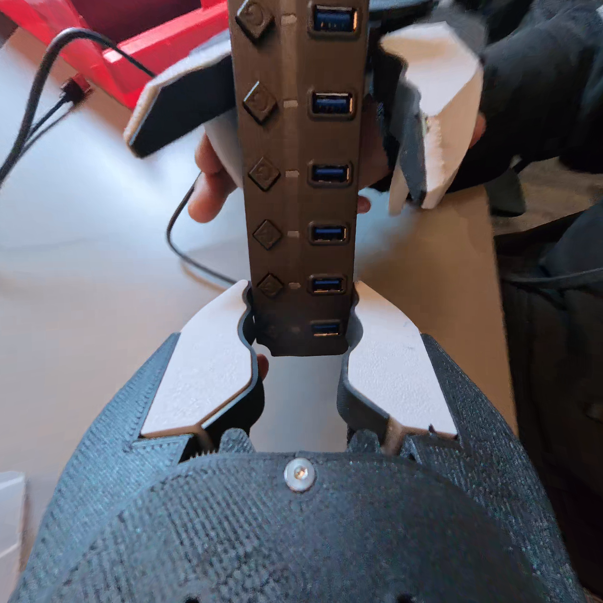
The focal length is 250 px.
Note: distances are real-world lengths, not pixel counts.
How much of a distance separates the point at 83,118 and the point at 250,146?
0.30 meters

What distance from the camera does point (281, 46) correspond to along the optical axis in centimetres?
8.3

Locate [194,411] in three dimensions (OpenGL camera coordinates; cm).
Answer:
(-2.7, -2.8, -6.5)

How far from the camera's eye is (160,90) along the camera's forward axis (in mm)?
84

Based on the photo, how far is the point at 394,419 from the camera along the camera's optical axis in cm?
6.4

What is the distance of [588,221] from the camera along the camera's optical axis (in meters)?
0.22

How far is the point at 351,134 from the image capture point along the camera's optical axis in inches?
3.62

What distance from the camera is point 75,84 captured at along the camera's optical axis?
0.853ft

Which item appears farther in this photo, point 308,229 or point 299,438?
point 299,438

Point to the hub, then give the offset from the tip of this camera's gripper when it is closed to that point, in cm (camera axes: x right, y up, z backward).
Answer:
(298, 182), offset (-0.1, 3.7, 4.6)

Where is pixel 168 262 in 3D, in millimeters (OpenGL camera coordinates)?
(-118, 35, -223)

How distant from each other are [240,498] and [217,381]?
33 millimetres

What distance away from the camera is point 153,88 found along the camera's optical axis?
0.08 meters

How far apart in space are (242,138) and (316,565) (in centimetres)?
11.7

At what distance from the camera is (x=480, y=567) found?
3.9cm

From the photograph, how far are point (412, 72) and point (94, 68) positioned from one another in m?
0.33

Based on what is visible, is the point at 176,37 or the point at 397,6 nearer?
the point at 397,6

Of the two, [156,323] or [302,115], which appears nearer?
[302,115]
